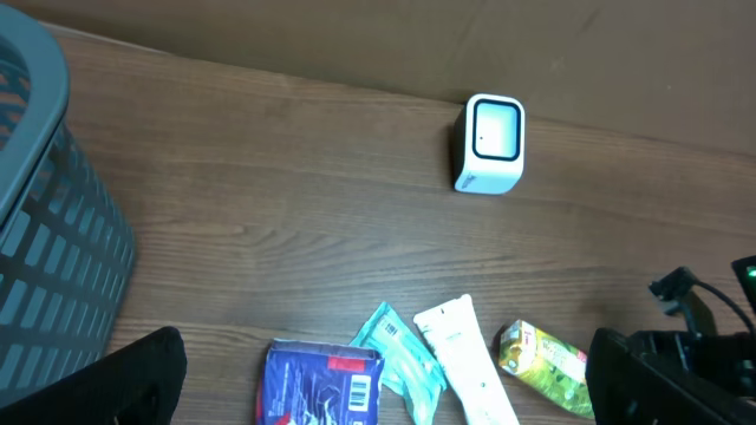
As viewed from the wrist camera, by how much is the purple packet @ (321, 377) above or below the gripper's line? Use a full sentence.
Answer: Aligning the fingers with the purple packet @ (321, 377), as seen in the wrist camera, takes a vertical move of 242 mm down.
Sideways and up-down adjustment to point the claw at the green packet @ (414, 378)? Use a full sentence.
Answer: To line the gripper up with the green packet @ (414, 378), it should move 39 mm right and 286 mm down.
